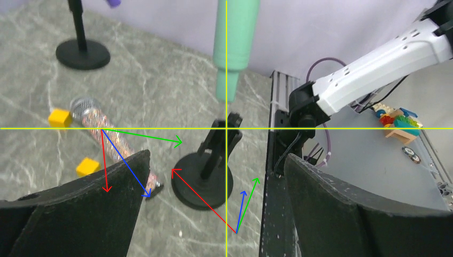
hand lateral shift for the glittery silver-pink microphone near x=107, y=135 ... 0.196 m to the left
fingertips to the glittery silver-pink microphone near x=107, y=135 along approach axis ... 0.155 m
